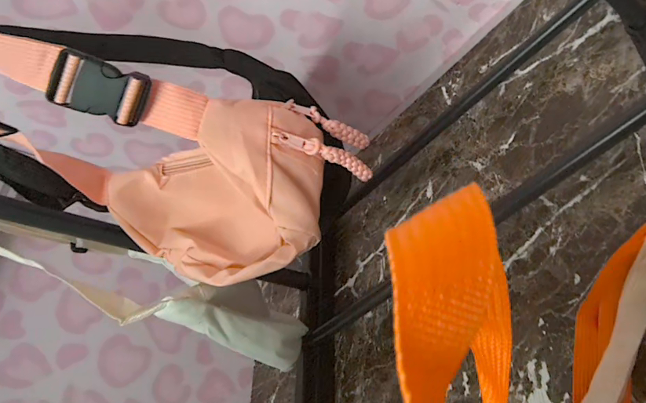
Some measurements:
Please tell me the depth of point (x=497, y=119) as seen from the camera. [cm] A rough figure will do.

Depth: 53 cm.

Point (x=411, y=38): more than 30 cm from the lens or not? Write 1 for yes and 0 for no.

1

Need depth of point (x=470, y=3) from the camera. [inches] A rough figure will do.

Its depth is about 26 in.

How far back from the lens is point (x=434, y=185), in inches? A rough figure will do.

It's about 23 in away.

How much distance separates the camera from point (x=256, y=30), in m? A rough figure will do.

Point (x=256, y=30) sits about 0.71 m away.

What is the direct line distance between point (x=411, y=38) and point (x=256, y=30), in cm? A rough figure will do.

About 21 cm apart.

